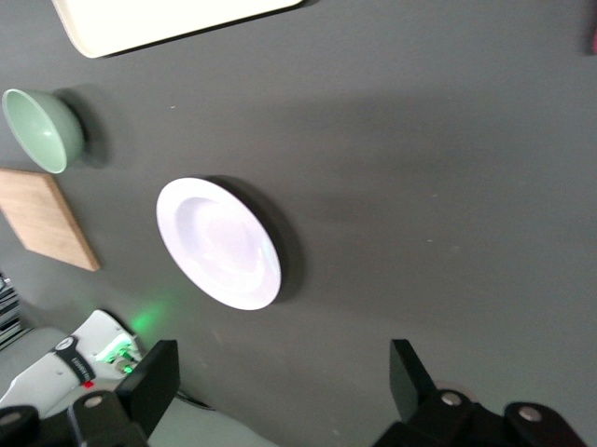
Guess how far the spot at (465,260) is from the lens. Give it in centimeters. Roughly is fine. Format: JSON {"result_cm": 37}
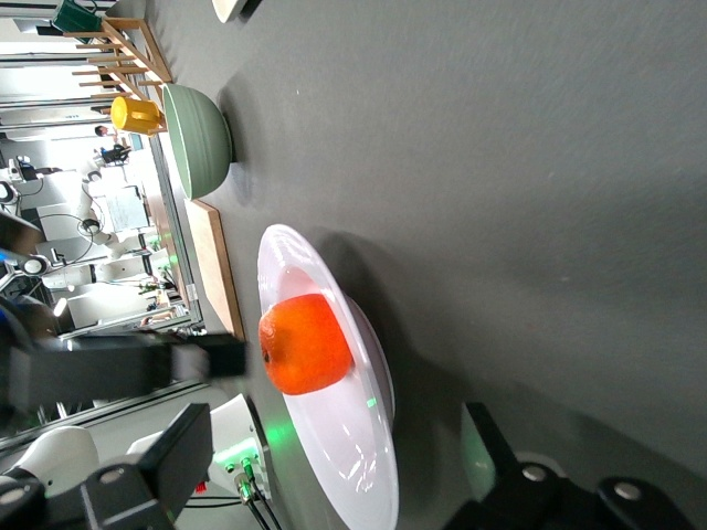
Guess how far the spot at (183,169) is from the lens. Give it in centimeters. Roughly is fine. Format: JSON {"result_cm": 54}
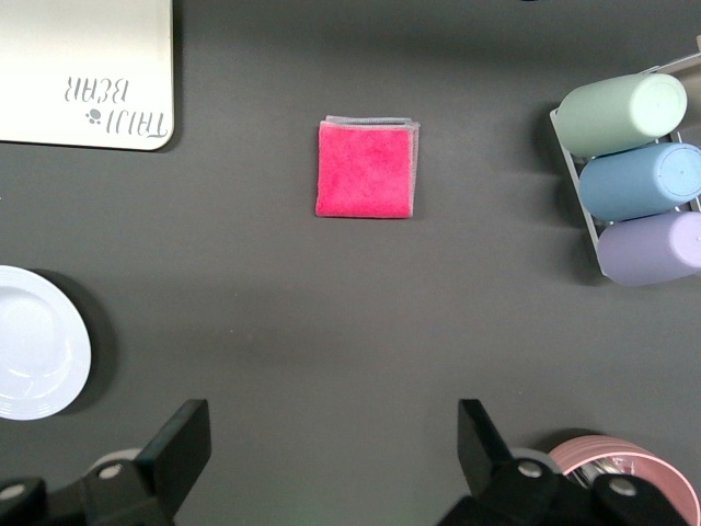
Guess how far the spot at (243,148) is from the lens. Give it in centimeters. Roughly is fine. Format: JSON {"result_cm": 54}
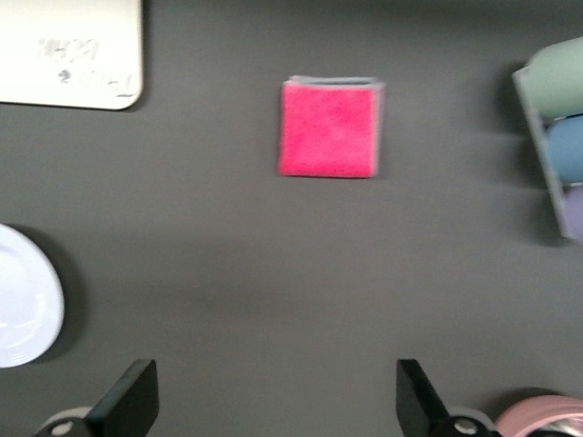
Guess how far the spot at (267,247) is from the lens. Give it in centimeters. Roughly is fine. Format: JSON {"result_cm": 56}
